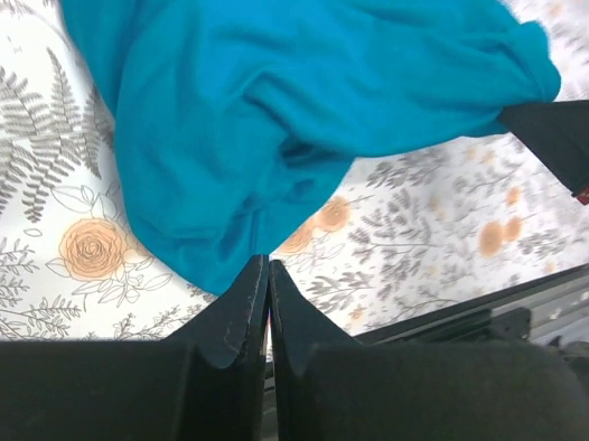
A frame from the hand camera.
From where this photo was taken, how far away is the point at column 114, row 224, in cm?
About 27.4 cm from the camera.

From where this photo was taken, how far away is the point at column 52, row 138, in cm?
About 24.6 cm from the camera.

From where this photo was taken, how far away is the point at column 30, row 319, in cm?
About 25.6 cm from the camera.

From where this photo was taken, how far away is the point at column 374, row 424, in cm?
About 2.9 cm from the camera.

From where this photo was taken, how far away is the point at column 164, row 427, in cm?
About 3.0 cm from the camera.

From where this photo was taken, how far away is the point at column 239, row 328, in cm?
About 8.5 cm from the camera.

